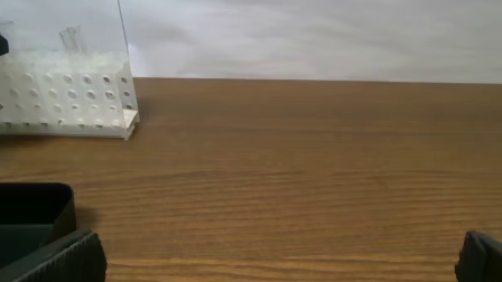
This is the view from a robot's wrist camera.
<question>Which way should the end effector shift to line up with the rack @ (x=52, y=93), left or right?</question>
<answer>left</answer>
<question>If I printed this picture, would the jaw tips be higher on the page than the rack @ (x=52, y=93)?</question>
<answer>no</answer>
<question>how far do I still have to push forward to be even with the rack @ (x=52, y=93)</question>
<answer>approx. 12.7 in</answer>
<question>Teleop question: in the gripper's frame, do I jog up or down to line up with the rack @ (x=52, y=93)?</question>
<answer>down</answer>
